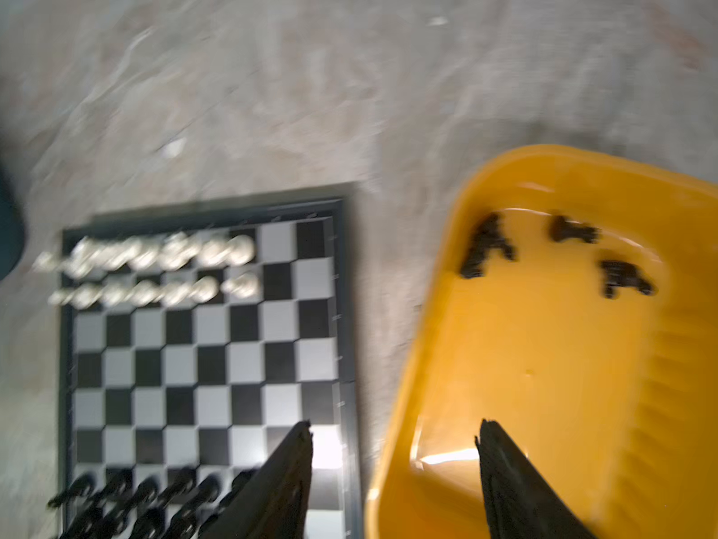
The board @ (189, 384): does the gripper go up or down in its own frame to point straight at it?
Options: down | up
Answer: down
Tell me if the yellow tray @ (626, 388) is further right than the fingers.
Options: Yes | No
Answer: Yes
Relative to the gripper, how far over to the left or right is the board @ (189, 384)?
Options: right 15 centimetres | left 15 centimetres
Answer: left 15 centimetres
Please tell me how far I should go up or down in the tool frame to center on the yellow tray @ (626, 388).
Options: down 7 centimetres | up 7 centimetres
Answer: down 7 centimetres
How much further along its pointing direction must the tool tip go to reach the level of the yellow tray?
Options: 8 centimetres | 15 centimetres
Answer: 8 centimetres
